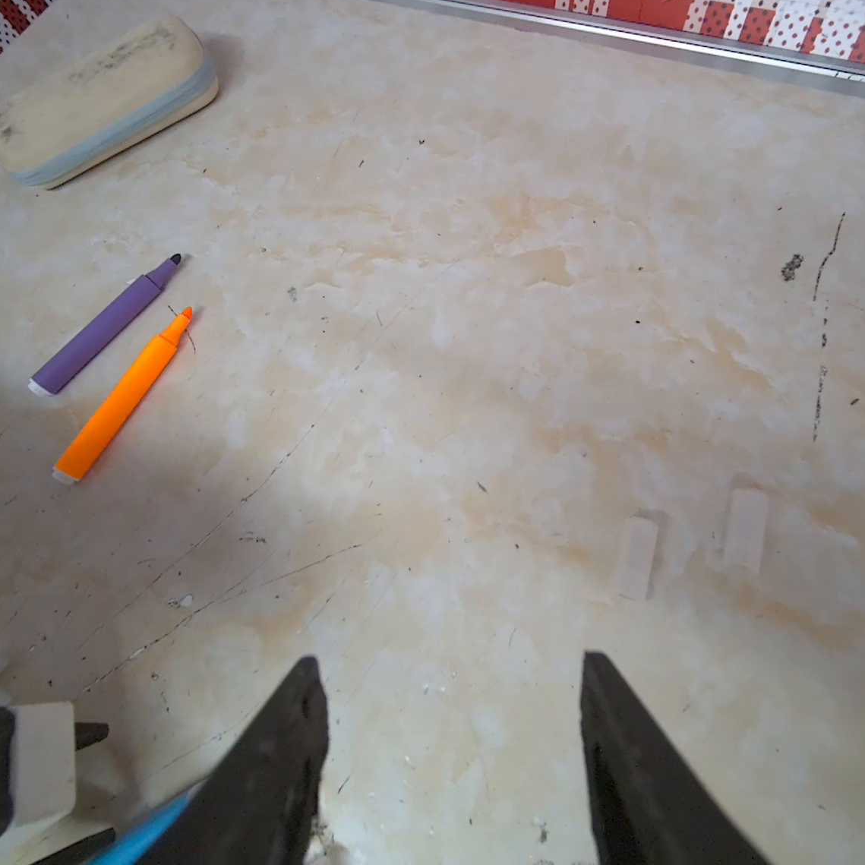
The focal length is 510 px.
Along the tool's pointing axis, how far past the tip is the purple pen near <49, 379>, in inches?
9.3 inches.

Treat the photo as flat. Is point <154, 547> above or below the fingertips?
Above.

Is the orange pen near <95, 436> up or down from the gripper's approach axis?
Down.

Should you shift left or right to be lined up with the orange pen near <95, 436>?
Left.

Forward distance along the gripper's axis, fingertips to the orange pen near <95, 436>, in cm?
20.3 centimetres.

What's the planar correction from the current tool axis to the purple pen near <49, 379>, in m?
Left by 0.263 metres, down by 0.047 metres.

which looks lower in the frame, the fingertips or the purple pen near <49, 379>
The fingertips.

